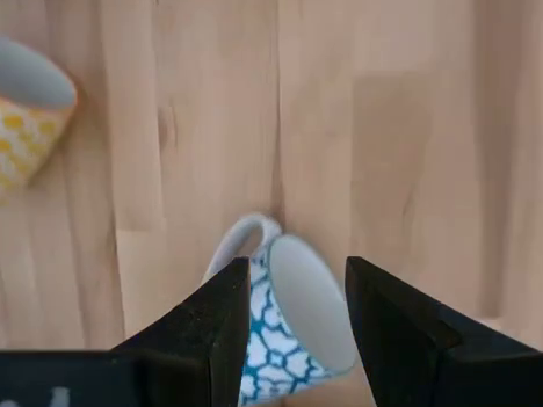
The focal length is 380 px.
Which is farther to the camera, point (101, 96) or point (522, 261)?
point (101, 96)

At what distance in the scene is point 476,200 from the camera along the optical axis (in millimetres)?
231

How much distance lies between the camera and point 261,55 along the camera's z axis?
0.250 m

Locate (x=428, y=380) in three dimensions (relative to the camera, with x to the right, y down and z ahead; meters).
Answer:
(0.026, 0.030, 0.062)

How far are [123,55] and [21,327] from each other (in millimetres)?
270

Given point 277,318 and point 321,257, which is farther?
point 321,257

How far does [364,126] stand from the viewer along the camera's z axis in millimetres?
240

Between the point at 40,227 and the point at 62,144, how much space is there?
0.079 meters

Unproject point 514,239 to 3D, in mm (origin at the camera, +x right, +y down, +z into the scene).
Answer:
(149, 22, 228)

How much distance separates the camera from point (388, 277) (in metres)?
0.090

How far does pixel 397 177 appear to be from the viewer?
0.788ft

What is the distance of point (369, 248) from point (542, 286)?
10.5 centimetres

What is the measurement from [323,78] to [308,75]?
0.010 metres

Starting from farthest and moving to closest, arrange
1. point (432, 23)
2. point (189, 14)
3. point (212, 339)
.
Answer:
point (189, 14)
point (432, 23)
point (212, 339)

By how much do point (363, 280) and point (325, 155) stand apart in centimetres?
16.9

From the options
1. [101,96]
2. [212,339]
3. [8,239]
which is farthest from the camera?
[8,239]

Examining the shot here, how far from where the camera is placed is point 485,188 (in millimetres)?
228

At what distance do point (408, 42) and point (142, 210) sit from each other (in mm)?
222

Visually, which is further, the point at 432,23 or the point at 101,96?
the point at 101,96

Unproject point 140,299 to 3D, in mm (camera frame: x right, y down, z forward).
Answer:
(-108, 80, 307)

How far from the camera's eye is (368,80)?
23.5 centimetres

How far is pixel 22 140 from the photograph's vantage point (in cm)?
24.9

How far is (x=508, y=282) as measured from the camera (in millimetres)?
234
